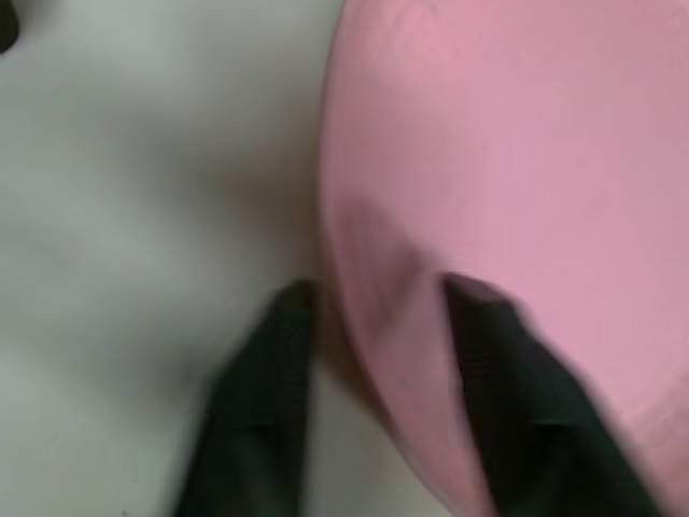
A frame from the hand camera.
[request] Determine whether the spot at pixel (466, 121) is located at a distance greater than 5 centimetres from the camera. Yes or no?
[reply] yes
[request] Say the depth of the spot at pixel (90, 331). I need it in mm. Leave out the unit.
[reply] 92
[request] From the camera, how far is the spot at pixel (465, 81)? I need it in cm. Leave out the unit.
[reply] 11.2
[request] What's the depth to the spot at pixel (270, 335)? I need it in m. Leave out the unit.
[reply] 0.072
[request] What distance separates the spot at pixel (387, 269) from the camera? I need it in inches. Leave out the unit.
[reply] 3.9
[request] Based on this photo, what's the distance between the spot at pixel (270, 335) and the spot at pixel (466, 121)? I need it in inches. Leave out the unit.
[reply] 3.1
